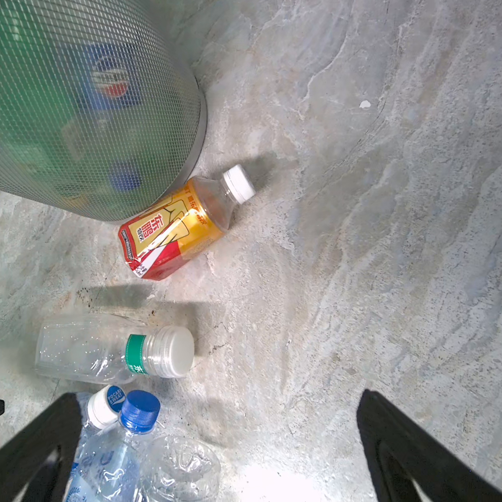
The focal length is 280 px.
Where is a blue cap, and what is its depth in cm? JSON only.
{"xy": [141, 405], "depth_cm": 24.3}
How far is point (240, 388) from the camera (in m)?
0.246
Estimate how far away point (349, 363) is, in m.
0.214
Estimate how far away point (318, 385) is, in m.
0.220
